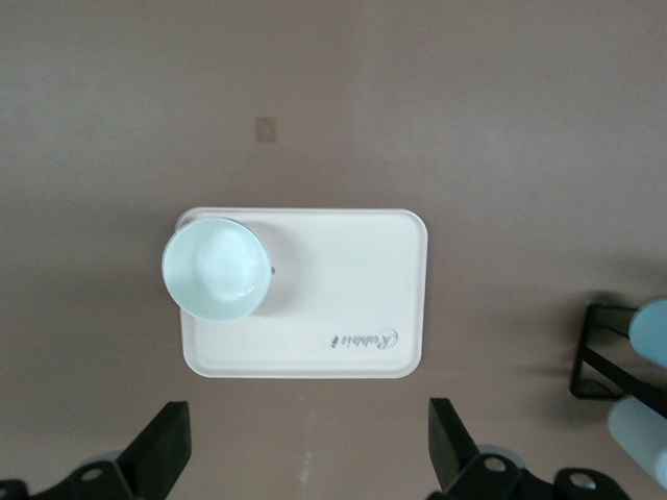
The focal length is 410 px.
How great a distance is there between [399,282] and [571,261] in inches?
8.80

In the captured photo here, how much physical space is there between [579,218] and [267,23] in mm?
445

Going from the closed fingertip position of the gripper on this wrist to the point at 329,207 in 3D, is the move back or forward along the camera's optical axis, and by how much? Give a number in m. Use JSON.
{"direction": "forward", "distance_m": 0.331}

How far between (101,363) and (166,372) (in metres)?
0.09

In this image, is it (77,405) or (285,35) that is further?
(77,405)

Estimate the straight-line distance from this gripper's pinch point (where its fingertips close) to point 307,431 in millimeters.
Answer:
429

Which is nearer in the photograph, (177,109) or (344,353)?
(177,109)

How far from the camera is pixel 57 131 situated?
473 millimetres

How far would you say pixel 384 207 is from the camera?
0.50 m

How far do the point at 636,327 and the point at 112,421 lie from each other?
0.66 metres

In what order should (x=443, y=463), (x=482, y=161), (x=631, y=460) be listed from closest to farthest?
(x=443, y=463), (x=482, y=161), (x=631, y=460)

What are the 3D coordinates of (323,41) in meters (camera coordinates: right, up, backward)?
(-0.015, 0.244, -0.460)

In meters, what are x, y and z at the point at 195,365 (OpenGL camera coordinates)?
(-0.186, -0.146, -0.529)

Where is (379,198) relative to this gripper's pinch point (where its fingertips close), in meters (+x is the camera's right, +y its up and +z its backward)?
(0.063, 0.131, -0.331)

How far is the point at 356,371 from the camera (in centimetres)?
53.4

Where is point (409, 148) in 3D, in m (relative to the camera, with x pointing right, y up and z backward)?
(0.087, 0.127, -0.484)

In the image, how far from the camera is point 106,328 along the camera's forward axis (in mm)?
519

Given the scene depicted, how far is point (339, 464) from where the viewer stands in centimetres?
56.3

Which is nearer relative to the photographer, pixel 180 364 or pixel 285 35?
pixel 285 35

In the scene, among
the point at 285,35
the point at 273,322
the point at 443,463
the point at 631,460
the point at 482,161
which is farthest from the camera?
the point at 631,460

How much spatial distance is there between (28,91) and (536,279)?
0.66 metres

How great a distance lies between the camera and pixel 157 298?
20.20 inches

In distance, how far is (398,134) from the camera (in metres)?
0.48

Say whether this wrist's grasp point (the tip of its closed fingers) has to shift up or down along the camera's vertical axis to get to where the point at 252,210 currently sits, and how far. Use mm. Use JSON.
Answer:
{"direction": "up", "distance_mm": 115}

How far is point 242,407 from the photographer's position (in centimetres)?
54.4

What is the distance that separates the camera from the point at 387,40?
461mm

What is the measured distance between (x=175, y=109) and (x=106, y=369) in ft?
1.14
